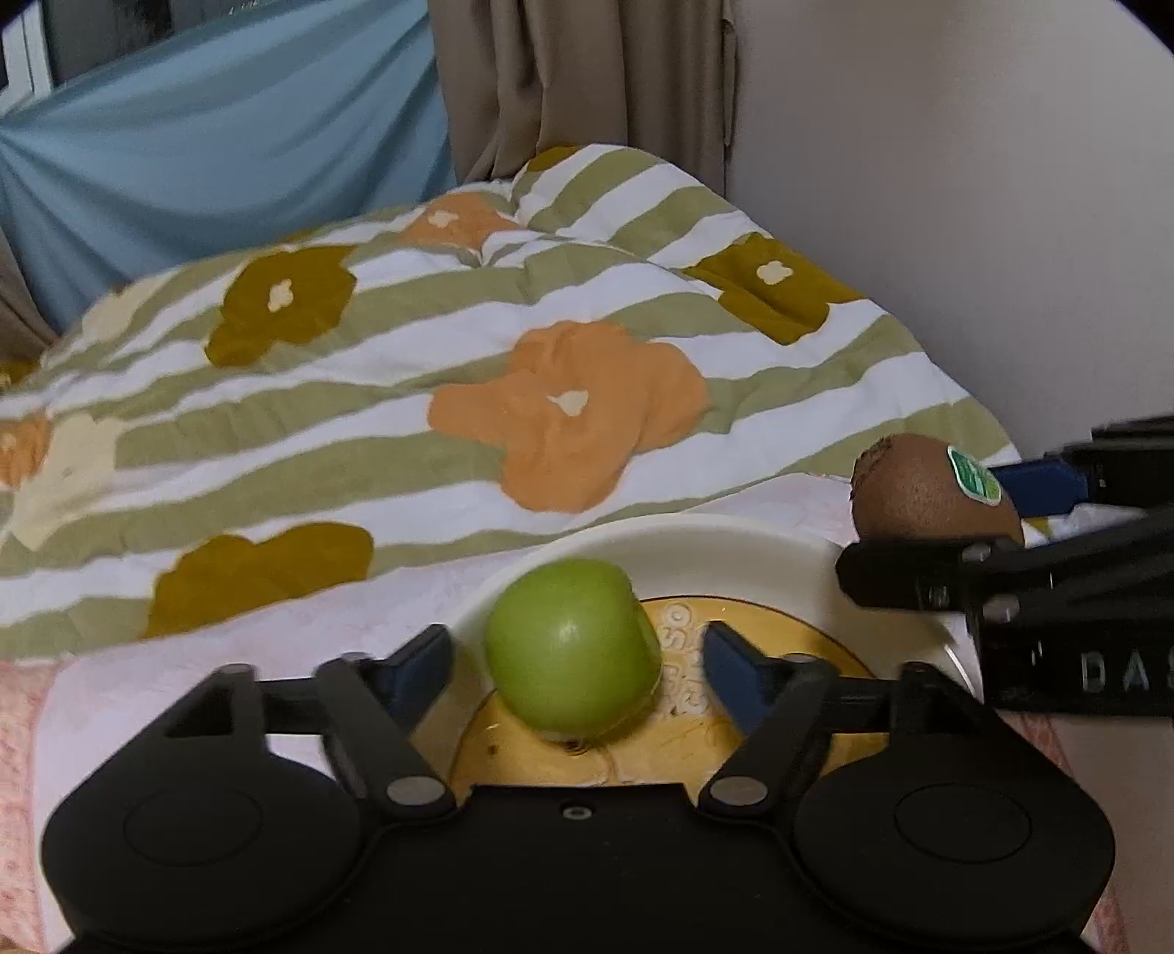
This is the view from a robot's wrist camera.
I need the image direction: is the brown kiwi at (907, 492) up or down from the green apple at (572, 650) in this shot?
up

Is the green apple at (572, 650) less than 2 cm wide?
Nope

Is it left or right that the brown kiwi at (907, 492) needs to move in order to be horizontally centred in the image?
left

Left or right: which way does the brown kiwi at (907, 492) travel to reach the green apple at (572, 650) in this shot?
left

